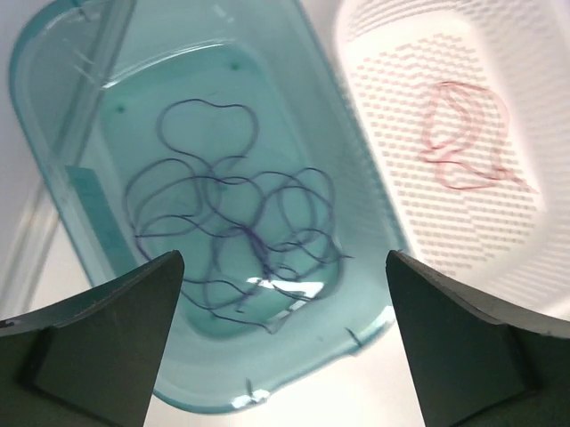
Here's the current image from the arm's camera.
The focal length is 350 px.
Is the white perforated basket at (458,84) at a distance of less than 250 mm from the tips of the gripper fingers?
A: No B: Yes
A

